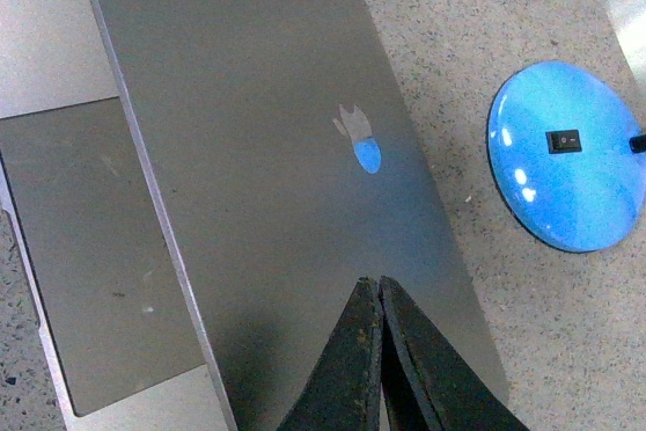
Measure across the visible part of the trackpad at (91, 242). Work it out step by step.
Actual size ≈ 13.3 cm
Opposite edges: (49, 111), (140, 390)
Apparent size = √((140 - 49)² + (390 - 111)²) = 293 px
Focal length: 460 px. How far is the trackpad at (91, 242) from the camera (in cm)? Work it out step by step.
Distance from the camera = focal length · actual size / apparent size = 460 · 13.3 / 293 = 20.9 cm
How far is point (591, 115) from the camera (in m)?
0.317
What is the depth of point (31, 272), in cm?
19.6
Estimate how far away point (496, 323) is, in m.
0.282
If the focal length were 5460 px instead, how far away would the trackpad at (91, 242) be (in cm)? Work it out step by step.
Distance from the camera = focal length · actual size / apparent size = 5460 · 13.3 / 293 = 247.8 cm
